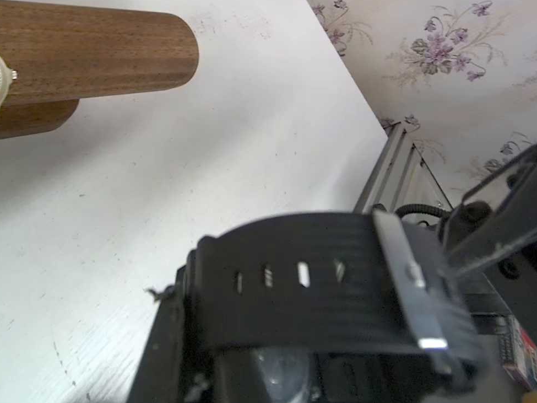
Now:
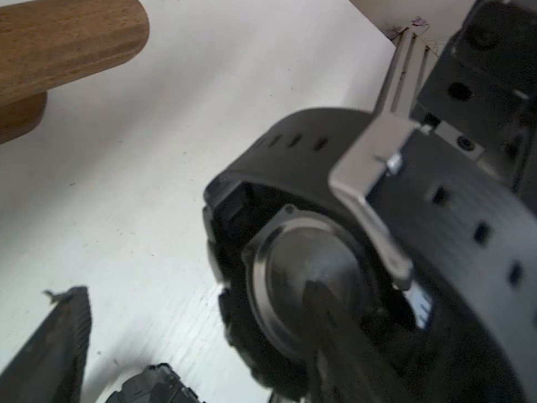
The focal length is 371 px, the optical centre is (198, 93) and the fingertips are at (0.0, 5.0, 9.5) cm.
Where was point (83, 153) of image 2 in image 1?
[98, 166]
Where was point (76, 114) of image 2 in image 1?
[97, 124]
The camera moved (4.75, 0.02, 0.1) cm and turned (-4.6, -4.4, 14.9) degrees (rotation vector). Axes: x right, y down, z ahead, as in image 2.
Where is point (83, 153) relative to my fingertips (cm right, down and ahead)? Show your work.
Same point in image 1: (98, 166)
Lens distortion: small
Corrected for the turn = (98, 166) rotated by (4.6, 4.4, -14.9) degrees = (146, 154)
Parallax in x = 146 - 83 = 63 px
Pixels from centre = 146 - 198 = -52 px
Depth = (focal length · move right - pixels from centre · move ahead) / parallax = (371 · 4.75 - (-52) · 0.1) / 63 = (1762.25 - (-5.2)) / 63 = 1767.45 / 63 = 28.1 cm
Right of the camera ≈ -8.7 cm
Down from the camera ≈ 4.3 cm
Offset = (right, down, depth) - fingertips = (-8.7, 4.3, 28.1) - (0.0, 5.0, 9.5) = (-8.7, -0.7, 18.6) cm
Is that point where the fingertips would close? no
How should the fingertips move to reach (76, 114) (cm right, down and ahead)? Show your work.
Same point in image 1: (97, 124)
Lens distortion: small
Corrected for the turn = (97, 124) rotated by (4.6, 4.4, -14.9) degrees = (134, 115)
Parallax in x = 134 - 76 = 58 px
Pixels from centre = 134 - 198 = -64 px
Depth = (focal length · move right - pixels from centre · move ahead) / parallax = (371 · 4.75 - (-64) · 0.1) / 58 = (1762.25 - (-6.4)) / 58 = 1768.65 / 58 = 30.5 cm
Right of the camera = (x - centre x) · depth / focal length = (76 - 198) · 30.5 / 371 = -10.0 cm
Down from the camera = (y - centre y) · depth / focal length = (114 - 93) · 30.5 / 371 = 1.7 cm
Offset = (right, down, depth) - fingertips = (-10.0, 1.7, 30.5) - (0.0, 5.0, 9.5) = (-10.0, -3.3, 21.0) cm
Is that point where the fingertips would close? no
